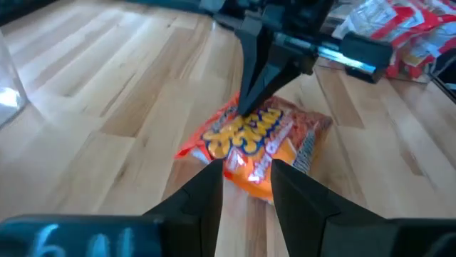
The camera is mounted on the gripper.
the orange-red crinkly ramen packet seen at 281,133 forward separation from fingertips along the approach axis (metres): 0.100
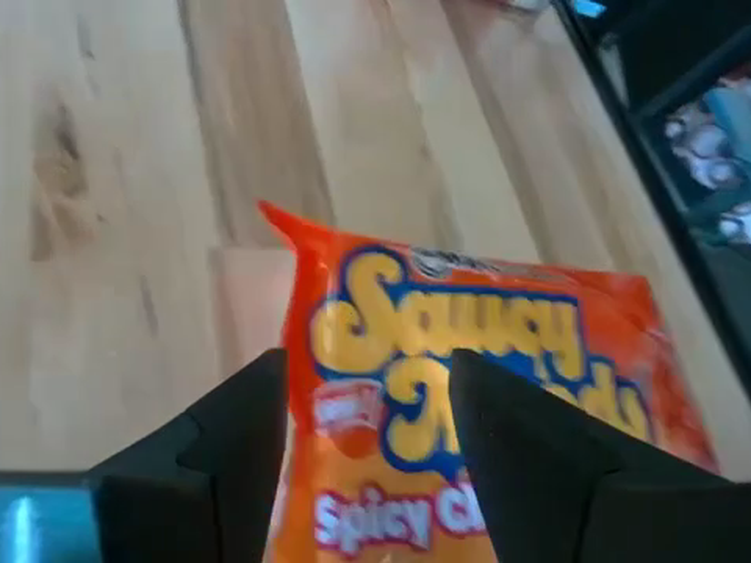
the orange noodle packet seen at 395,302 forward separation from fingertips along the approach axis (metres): 0.019
